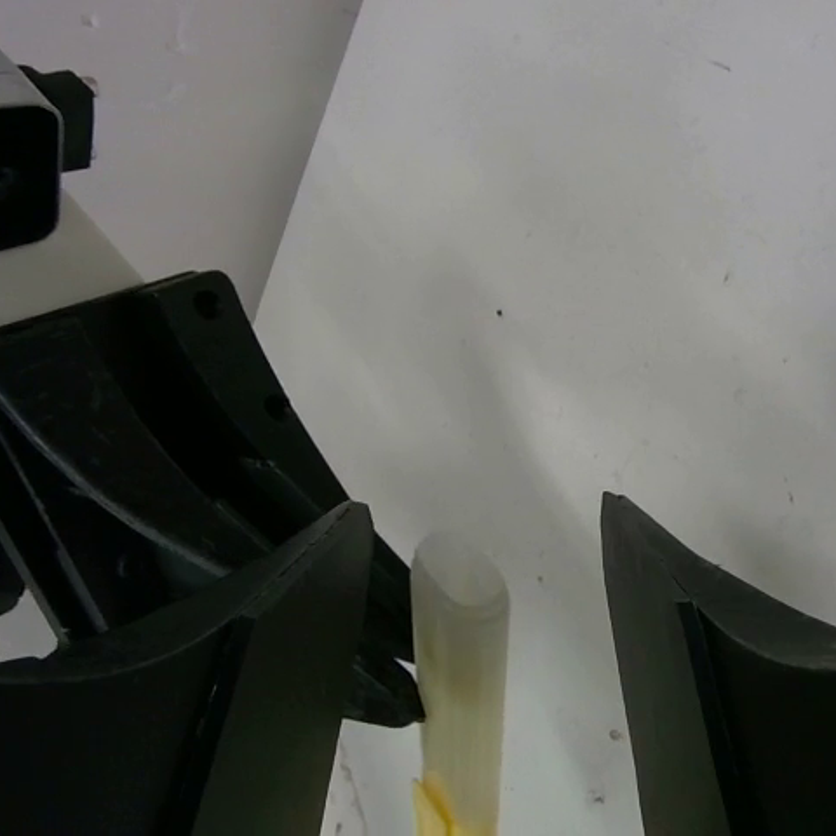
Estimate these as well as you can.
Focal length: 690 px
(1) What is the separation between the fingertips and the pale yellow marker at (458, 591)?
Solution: Approximately 1.8 cm
